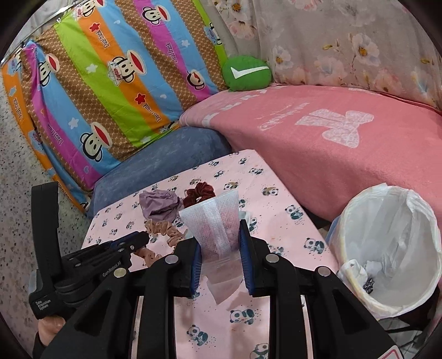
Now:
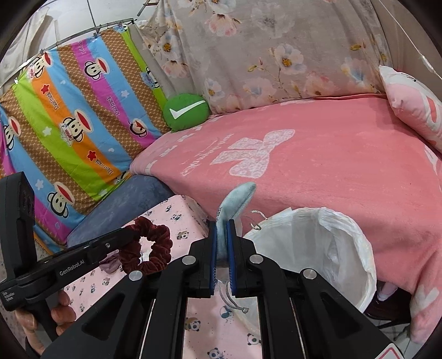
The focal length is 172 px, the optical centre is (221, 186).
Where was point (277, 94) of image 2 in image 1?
[347, 79]
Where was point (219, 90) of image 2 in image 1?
[288, 59]
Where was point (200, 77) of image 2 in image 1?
[270, 42]
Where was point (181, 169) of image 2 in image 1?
[257, 124]
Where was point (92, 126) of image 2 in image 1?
[145, 68]
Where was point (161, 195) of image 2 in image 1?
[217, 151]
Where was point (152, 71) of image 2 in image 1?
[216, 27]
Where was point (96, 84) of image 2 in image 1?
[155, 29]
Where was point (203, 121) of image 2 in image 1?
[265, 86]
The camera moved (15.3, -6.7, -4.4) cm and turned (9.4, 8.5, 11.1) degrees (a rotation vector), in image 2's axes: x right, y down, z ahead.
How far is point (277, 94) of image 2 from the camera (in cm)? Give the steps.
In image 1: (347, 79)
Lens distortion: too large to triangulate
Estimated depth ≈ 82.2 cm
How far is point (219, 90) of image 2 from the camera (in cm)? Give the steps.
In image 1: (288, 59)
Lens distortion: too large to triangulate
Estimated depth ≈ 100.3 cm
